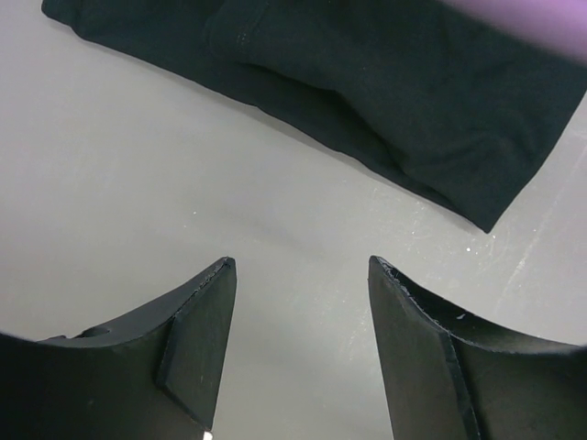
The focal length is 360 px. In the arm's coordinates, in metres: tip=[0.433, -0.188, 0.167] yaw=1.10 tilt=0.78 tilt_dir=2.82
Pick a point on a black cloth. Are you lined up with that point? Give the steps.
Black cloth: at (453, 109)
Spot straight below the gripper: (328, 225)
Error right in the picture: about 0.091 m
Error up in the picture: about 0.087 m
Picture right, in the arm's axes = (cos(yaw), sin(yaw)) = (cos(1.10), sin(1.10)) = (0.454, 0.891)
Picture up, in the arm's axes = (-sin(yaw), cos(yaw)) = (-0.891, 0.454)
Move = error right * picture right + error up * picture up = 0.091 * (0.454, 0.891) + 0.087 * (-0.891, 0.454) = (-0.036, 0.121) m
New position = tip + move = (0.433, -0.188) + (-0.036, 0.121) = (0.397, -0.067) m
Length of the move = sqrt((-0.036)^2 + 0.121^2) = 0.126 m
Lined up (within 0.02 m)? 0.126 >= 0.02, so no
